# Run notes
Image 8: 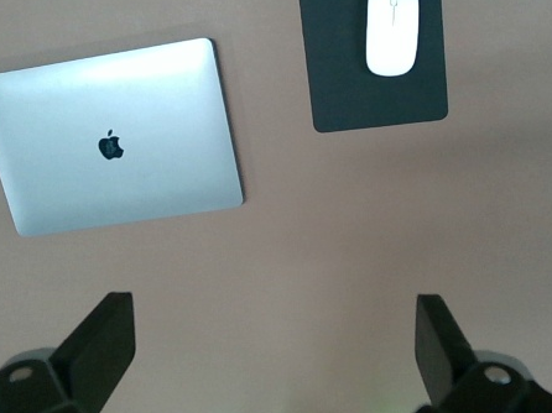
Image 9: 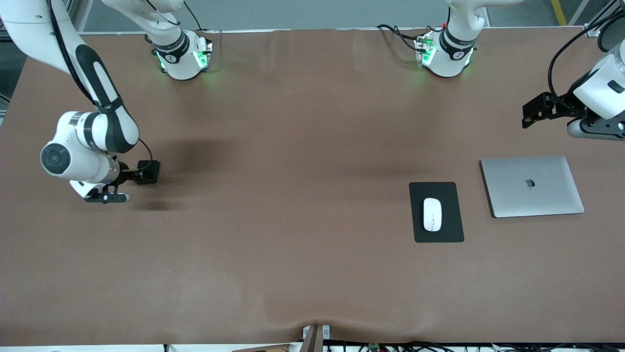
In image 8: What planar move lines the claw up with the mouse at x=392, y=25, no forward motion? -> 0.109 meters right and 0.155 meters up, then it's aligned.
